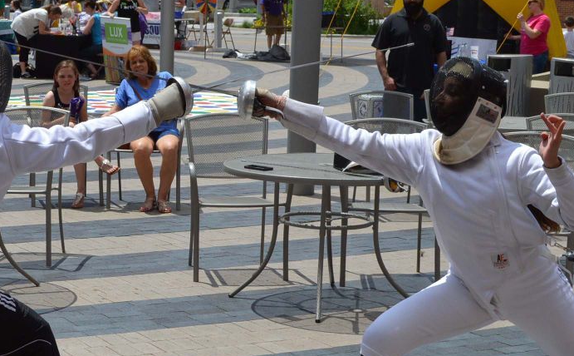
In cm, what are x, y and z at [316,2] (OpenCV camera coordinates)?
(27, -161, 1029)

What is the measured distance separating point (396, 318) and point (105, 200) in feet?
20.8

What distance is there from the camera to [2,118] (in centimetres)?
399

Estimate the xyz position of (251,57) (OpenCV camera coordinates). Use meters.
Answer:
(-0.86, -2.89, 26.76)

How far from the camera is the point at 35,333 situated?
13.1ft

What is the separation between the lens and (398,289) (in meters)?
7.22

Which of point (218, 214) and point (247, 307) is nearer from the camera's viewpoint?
point (247, 307)

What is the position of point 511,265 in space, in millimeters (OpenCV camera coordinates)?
(820, 322, 4146)

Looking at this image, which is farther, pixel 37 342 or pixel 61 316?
pixel 61 316

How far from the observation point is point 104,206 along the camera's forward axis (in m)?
10.1

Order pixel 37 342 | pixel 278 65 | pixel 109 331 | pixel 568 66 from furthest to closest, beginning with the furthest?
1. pixel 278 65
2. pixel 568 66
3. pixel 109 331
4. pixel 37 342

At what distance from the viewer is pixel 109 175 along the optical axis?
359 inches

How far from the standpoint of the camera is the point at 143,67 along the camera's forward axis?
9.70m

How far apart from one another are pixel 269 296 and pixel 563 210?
142 inches

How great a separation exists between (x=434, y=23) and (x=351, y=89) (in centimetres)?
952

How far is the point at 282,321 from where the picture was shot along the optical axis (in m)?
6.77

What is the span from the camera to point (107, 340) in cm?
621

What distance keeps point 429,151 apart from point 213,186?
23.1 feet

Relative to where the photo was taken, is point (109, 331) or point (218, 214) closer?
point (109, 331)

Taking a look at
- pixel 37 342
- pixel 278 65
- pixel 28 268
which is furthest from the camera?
pixel 278 65

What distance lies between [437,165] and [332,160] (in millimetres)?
3274

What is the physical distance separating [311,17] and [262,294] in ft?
12.1

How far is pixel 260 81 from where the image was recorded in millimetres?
20984
